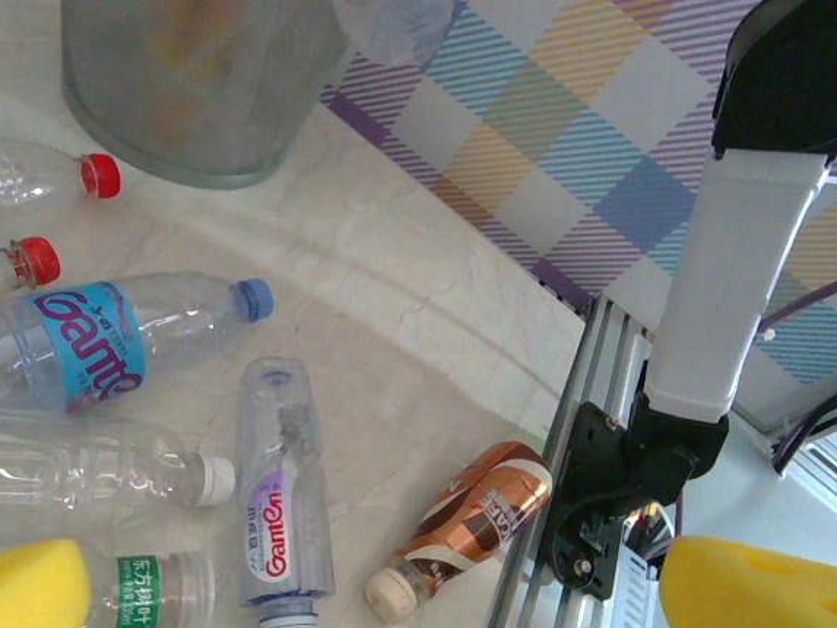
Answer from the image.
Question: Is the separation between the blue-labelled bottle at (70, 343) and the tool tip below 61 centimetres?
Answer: Yes.

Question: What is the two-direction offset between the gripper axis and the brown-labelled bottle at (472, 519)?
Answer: Right 7.0 centimetres / down 20.0 centimetres.

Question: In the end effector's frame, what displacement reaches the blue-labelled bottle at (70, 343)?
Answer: Left 16.1 centimetres / down 5.8 centimetres / forward 21.0 centimetres.

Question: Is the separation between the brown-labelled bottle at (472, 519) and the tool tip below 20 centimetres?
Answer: No.

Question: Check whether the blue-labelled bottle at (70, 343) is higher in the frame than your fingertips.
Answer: Yes.

